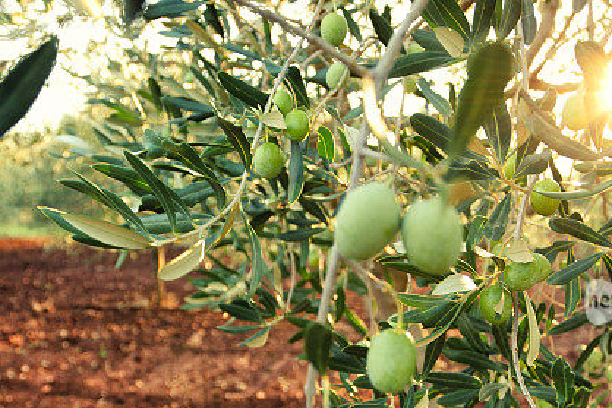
> would the green olive at pixel (x=432, y=236) be more than 0.009 meters across
Format: JSON
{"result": true}
> Between the olive leaf at pixel (x=8, y=101) and the green olive at pixel (x=432, y=236), what's the distance, in meters? Roughly is fine. Format: JSON
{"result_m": 0.13}
> Depth to the olive leaf at pixel (x=8, y=101), please. Use meters. Roughly is fine. Format: JSON
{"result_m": 0.20}
